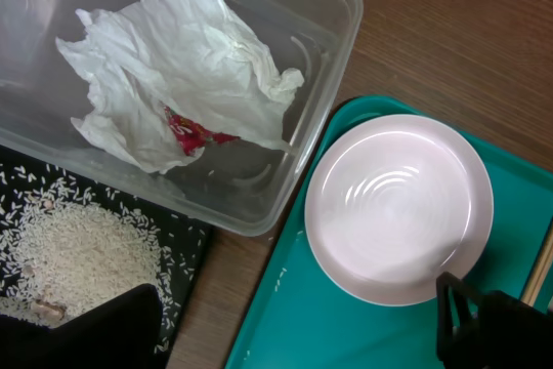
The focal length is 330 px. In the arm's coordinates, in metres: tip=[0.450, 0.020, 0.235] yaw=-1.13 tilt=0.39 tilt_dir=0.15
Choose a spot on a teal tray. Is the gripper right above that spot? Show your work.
Teal tray: pixel (312, 328)
Spot straight below the gripper: (294, 201)
Offset right in the image ≈ 0.020 m
Offset up in the image ≈ -0.133 m
Image right, in the arm's axes = (cos(yaw), sin(yaw)) = (cos(-1.13), sin(-1.13)) = (0.427, -0.904)
Image up, in the arm's axes = (-sin(yaw), cos(yaw)) = (0.904, 0.427)
Move = offset right × image right + offset up × image up = 0.020 × (0.427, -0.904) + (-0.133) × (0.904, 0.427) = (-0.112, -0.075) m
New position = tip + move = (0.450, 0.020) + (-0.112, -0.075) = (0.338, -0.055) m
Distance to move = √((-0.112)² + (-0.075)²) = 0.135 m
Lined up (within 0.02 m)? 0.135 ≥ 0.02, so no
